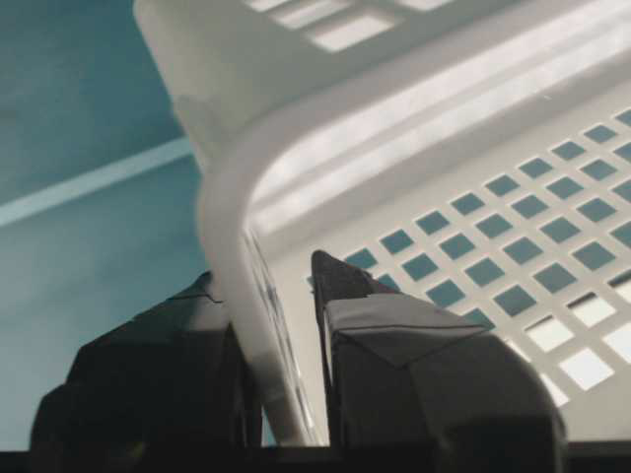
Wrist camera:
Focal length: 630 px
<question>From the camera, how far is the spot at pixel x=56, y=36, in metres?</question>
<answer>0.398 metres</answer>
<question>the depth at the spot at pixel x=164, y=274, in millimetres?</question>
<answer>482 millimetres</answer>
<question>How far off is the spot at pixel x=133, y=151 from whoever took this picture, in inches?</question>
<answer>17.3 inches</answer>
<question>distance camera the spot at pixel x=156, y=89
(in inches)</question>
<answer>16.9 inches</answer>
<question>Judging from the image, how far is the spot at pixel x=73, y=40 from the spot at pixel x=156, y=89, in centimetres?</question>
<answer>6.0 centimetres</answer>
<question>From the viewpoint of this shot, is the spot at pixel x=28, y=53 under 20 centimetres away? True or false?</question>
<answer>False</answer>
